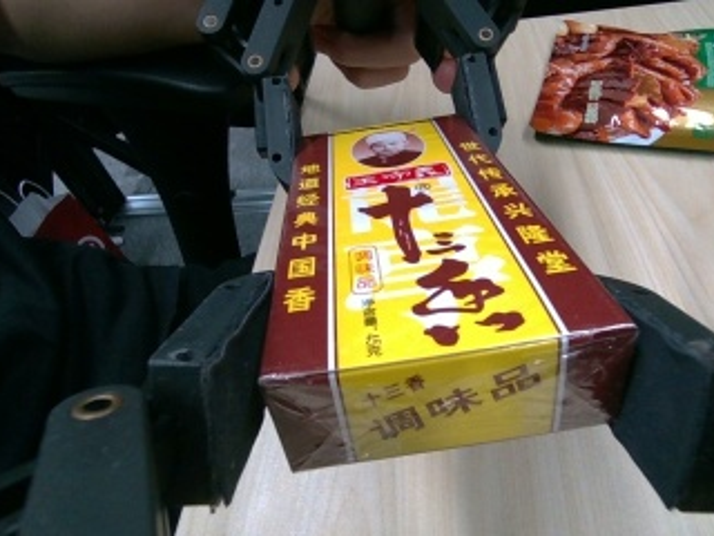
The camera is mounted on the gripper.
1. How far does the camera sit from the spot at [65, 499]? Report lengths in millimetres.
Roughly 50 mm from the viewpoint.
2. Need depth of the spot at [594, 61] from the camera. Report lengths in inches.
Maybe 13.4 in.
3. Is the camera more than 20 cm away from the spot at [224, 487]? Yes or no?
no
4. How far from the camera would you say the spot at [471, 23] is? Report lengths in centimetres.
About 16.1 cm.
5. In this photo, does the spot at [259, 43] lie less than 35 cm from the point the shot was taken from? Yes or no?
yes
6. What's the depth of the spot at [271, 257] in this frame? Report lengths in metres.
I'd estimate 0.274 m.
